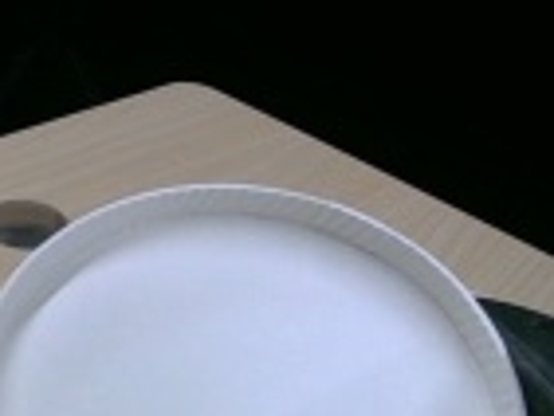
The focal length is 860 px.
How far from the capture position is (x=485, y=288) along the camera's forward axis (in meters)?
0.521

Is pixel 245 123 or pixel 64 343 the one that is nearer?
pixel 64 343

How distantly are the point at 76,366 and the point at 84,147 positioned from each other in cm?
48.4

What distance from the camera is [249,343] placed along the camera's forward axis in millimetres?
87

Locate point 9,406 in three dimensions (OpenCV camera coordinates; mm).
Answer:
(-25, 19, 77)

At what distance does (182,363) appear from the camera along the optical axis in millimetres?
84

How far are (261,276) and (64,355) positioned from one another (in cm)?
2.3

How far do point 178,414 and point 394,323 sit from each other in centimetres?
2.5

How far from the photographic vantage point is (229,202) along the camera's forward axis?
9.4 cm

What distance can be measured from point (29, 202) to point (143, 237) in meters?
0.406

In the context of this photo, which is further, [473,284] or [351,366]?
[473,284]

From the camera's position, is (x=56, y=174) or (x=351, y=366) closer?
(x=351, y=366)

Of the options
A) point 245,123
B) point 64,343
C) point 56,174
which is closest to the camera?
point 64,343

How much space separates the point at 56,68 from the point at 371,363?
136.3cm

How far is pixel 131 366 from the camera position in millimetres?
83

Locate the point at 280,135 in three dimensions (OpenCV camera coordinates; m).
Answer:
(0.000, -0.052, 0.639)

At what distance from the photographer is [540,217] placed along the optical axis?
3.207ft

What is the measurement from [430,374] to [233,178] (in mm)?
477

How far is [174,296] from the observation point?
8.9 cm

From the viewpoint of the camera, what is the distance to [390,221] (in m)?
0.563

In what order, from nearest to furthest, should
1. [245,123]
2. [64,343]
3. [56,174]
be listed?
1. [64,343]
2. [56,174]
3. [245,123]

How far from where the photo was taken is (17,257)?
43.0 cm

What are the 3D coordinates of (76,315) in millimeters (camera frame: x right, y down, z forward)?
(-20, 11, 85)
